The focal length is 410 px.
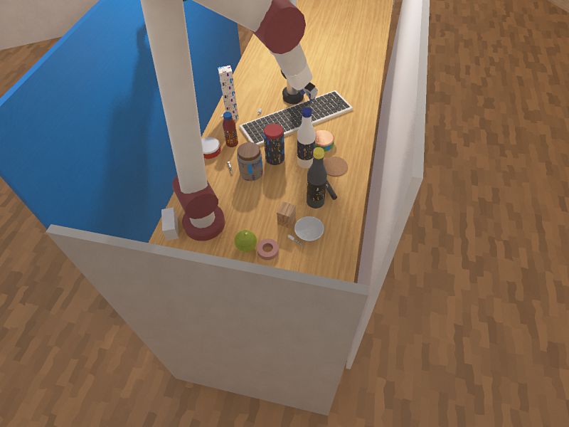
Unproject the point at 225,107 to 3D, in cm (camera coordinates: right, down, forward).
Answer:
(-22.1, -40.1, 153.0)

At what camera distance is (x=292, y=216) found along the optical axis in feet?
4.133

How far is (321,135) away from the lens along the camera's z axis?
1.473 metres

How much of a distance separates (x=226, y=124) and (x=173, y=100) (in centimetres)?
54.6

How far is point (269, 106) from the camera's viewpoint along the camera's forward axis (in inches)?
64.22

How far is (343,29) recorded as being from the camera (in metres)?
1.960

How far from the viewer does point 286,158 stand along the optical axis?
4.782 feet

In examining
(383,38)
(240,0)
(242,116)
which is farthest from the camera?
(383,38)

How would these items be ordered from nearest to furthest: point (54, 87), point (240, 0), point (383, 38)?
1. point (240, 0)
2. point (54, 87)
3. point (383, 38)

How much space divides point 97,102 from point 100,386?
3.853 ft

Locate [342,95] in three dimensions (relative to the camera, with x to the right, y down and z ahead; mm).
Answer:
(238, -482, 1661)

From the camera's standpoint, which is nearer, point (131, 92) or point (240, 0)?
point (240, 0)

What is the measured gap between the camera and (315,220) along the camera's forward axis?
4.160 ft

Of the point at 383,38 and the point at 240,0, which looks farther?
the point at 383,38

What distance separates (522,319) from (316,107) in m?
1.349

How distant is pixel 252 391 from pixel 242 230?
2.473 feet

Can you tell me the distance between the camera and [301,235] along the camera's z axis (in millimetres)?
1252

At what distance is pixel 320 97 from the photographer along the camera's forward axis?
163.2cm

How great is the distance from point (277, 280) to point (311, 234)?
502mm

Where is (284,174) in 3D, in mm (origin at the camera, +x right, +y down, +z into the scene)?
(1, -135, 1411)

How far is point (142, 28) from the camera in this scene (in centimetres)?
161.0

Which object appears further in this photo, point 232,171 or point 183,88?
point 232,171

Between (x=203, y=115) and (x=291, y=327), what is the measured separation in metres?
1.728
